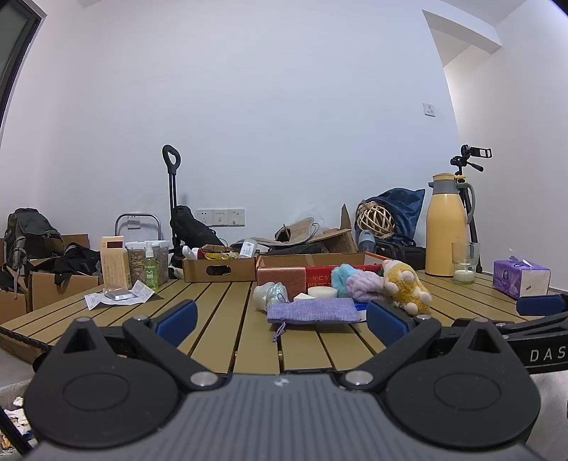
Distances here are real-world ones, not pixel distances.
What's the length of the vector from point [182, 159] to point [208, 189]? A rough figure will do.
0.2 meters
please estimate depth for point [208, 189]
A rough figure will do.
1.3 meters
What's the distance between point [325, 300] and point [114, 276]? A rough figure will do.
0.5 meters
